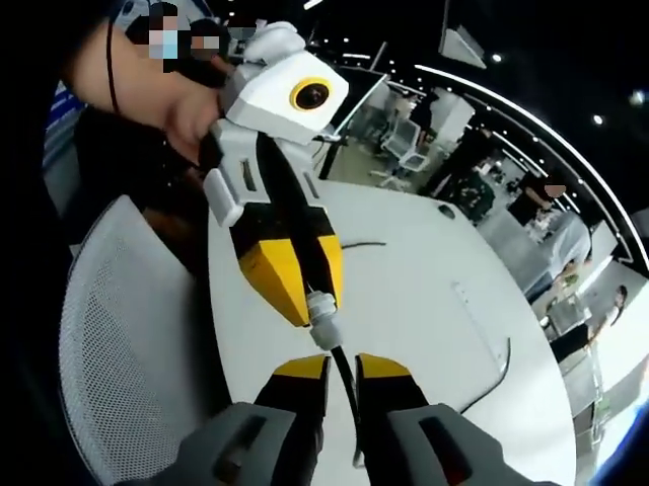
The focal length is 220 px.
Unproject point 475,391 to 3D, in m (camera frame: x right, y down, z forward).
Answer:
(0.308, 0.306, 0.317)

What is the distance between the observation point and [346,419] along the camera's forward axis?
23.1 cm

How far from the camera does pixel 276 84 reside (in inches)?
3.81

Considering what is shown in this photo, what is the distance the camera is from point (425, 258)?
1.871 ft

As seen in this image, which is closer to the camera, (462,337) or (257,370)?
(257,370)

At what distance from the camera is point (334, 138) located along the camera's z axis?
549 millimetres

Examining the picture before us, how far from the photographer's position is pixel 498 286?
670 millimetres

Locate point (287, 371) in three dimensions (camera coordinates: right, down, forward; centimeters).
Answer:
(-2.0, 5.2, 8.1)

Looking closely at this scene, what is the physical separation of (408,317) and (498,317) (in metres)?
0.419

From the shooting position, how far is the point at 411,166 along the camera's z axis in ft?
8.077

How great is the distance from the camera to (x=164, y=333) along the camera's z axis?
20.9 centimetres

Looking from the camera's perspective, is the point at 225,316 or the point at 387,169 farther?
the point at 387,169

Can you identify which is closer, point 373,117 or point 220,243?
point 220,243

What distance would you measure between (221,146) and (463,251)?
2.768ft

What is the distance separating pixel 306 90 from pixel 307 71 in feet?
0.048

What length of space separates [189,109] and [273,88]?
0.260 feet

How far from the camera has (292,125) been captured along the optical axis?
0.133 m
